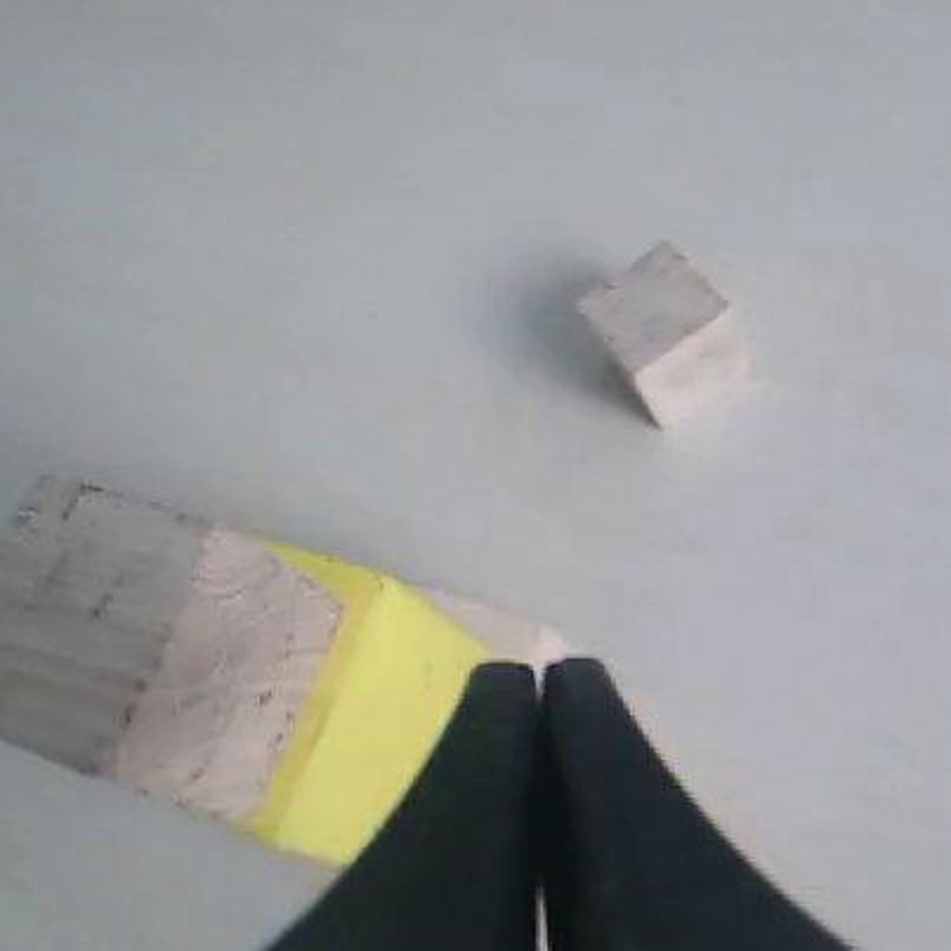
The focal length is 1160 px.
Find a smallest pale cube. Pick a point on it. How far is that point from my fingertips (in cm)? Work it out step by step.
Where the fingertips would meet: pixel (539, 748), depth ≈ 12.0 cm
Smallest pale cube: pixel (666, 326), depth ≈ 37.5 cm
Forward = object depth − fingertip depth = 37.5 − 12.0 = 25.5 cm
Right of the fingertips ≈ 4.4 cm
Down from the fingertips ≈ -6.4 cm
Total distance = √(forward² + right² + down²) = √(25.5² + 4.4² + (-6.4)²) = 26.7 cm
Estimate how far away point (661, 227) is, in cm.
44.6
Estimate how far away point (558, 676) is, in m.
0.111
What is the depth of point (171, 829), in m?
0.409
